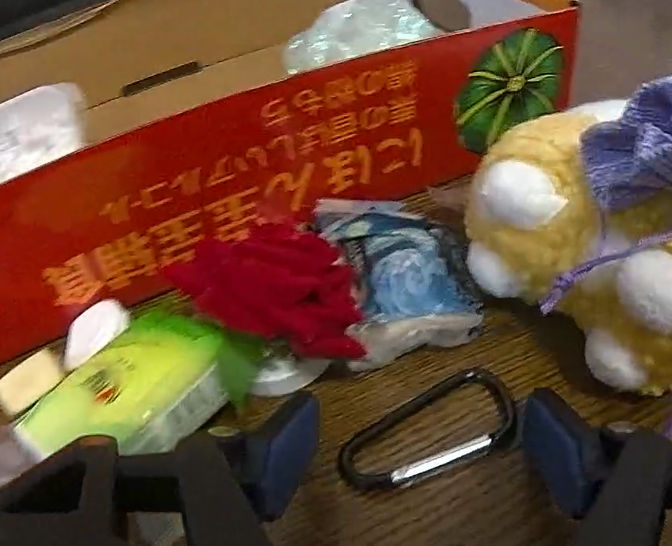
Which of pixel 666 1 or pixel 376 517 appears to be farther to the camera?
pixel 666 1

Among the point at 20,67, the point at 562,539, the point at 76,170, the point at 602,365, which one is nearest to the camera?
the point at 562,539

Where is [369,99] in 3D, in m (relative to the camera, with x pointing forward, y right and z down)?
(0.210, 0.011, -0.063)

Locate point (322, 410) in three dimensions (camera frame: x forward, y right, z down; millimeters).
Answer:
(178, -5, 42)

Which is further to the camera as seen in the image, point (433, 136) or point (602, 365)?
point (433, 136)

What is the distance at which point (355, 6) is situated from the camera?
278 mm

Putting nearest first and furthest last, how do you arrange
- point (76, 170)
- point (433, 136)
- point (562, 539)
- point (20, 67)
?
point (562, 539)
point (76, 170)
point (433, 136)
point (20, 67)

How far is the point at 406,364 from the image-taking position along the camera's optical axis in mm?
186

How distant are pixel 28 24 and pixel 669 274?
0.472m

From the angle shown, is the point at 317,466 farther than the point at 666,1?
No

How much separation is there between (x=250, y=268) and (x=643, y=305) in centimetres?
10.5

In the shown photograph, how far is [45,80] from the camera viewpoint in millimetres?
354

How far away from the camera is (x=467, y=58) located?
21.5 centimetres

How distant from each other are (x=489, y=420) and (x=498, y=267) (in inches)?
1.81

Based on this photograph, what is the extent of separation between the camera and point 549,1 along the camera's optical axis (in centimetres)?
23.7

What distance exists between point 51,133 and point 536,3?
23.9 cm

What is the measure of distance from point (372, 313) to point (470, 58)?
4.36 inches

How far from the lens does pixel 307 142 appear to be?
0.211 meters

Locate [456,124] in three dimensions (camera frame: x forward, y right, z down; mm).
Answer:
(235, 49, -62)

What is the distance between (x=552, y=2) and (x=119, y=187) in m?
0.199

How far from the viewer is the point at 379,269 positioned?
0.190m

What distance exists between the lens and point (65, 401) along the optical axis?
16.0 cm

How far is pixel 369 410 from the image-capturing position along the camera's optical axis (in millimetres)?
175
